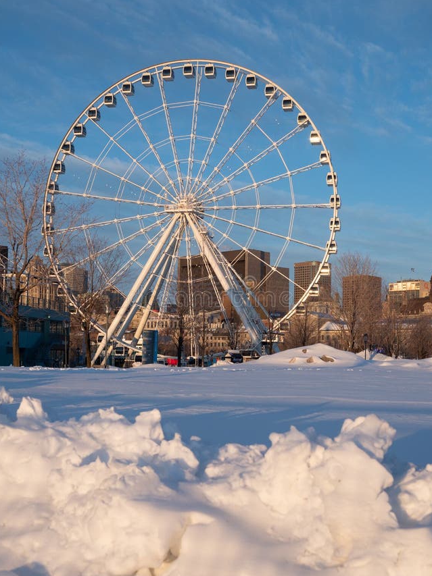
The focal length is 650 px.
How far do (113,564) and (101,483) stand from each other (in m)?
0.69

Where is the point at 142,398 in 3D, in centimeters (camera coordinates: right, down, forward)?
(-114, 174, 1011)

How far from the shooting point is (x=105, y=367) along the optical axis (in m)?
32.0

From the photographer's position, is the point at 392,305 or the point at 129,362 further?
the point at 392,305

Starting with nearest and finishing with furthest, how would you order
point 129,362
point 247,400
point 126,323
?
point 247,400 < point 126,323 < point 129,362

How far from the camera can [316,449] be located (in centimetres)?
385

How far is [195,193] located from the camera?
109ft

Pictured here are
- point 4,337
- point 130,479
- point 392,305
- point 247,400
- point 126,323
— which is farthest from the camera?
point 392,305

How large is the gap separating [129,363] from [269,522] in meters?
40.9

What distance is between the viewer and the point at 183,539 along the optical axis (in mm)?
3555

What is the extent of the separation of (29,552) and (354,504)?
1.96 meters

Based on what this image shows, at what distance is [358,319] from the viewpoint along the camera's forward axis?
47804 millimetres

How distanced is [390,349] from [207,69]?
112 ft

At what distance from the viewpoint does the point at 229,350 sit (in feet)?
137

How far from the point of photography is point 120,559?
11.7 feet

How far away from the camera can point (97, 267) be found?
37079 mm

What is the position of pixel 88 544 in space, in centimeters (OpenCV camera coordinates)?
(-74, 149, 373)

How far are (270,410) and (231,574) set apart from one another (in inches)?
206

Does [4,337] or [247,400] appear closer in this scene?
[247,400]

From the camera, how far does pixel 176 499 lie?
153 inches

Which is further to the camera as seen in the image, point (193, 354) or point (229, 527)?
point (193, 354)

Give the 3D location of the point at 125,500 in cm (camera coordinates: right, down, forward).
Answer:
(-53, 124, 375)

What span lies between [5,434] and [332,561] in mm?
2884
